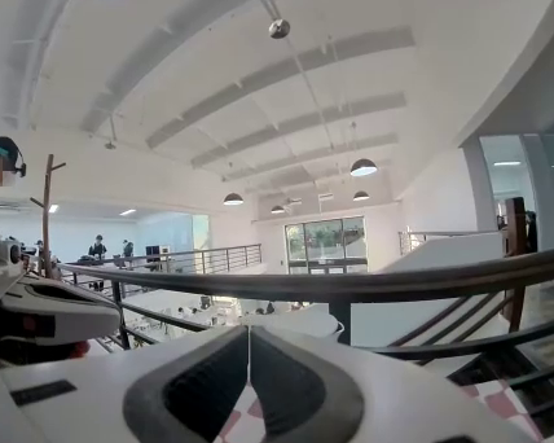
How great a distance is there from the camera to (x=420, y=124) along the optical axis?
10.088 ft

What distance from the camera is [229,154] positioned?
4.921 metres

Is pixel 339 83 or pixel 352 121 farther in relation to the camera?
pixel 352 121

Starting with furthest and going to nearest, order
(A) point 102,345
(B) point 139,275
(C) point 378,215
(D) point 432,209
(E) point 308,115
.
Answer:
(C) point 378,215 > (E) point 308,115 > (D) point 432,209 > (A) point 102,345 > (B) point 139,275

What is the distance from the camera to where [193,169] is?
17.242 ft

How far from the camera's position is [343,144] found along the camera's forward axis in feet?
16.597

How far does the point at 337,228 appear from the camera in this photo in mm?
6462

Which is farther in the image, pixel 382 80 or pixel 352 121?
pixel 352 121

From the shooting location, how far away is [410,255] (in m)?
1.659

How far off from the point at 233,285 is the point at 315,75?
139.12 inches

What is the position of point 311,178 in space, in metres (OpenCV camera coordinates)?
(1.146, -1.439, 6.436)

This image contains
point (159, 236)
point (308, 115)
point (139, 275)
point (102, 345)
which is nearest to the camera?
point (139, 275)

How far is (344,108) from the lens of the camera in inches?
146.73

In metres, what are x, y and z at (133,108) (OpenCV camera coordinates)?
(-2.515, -2.117, 2.716)

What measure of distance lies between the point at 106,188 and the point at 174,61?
2947 millimetres

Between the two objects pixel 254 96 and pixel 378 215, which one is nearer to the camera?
pixel 254 96

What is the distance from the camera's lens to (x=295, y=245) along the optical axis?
22.757 ft

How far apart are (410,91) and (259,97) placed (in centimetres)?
278.6

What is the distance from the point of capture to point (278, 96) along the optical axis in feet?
11.021

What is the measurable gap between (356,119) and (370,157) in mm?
1842

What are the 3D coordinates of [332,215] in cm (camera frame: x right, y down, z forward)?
(184.6, -20.2, 650.5)

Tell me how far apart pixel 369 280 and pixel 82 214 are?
5893mm

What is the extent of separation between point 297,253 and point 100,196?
6.048 meters
